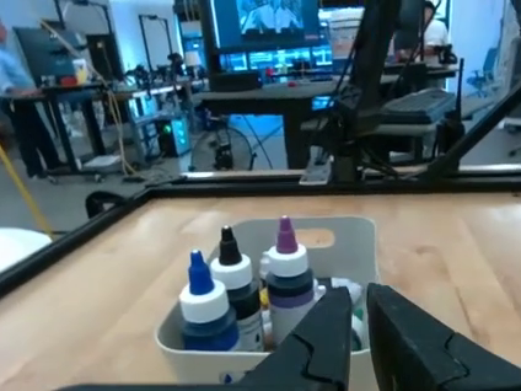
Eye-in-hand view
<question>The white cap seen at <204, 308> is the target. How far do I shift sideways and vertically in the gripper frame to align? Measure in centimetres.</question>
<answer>It's 7.5 cm to the left and 6.6 cm down in the gripper's frame.</answer>
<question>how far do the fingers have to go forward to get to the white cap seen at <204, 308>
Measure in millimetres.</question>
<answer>About 100 mm, forward only.</answer>
